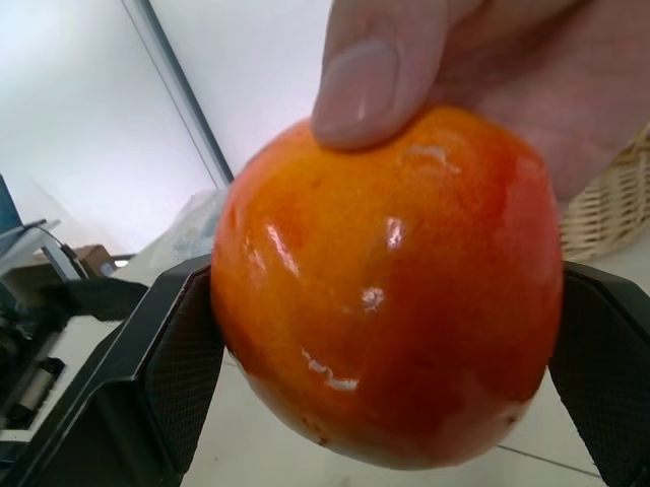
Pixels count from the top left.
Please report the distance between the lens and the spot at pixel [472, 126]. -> 6.7 centimetres
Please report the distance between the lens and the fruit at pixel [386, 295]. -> 6.1 centimetres
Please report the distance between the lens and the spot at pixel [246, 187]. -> 7.5 centimetres
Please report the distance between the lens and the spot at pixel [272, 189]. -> 6.9 centimetres
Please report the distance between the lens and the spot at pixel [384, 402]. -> 6.3 centimetres
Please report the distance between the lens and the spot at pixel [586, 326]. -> 7.4 centimetres
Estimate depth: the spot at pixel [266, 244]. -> 6.7 centimetres
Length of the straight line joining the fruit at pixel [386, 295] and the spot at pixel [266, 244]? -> 2.2 centimetres
